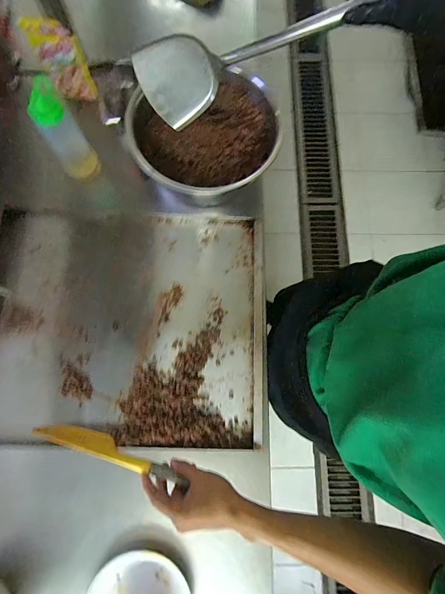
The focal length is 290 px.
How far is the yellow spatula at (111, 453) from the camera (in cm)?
48.6
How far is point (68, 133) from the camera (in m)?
0.625
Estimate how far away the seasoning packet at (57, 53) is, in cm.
69.3
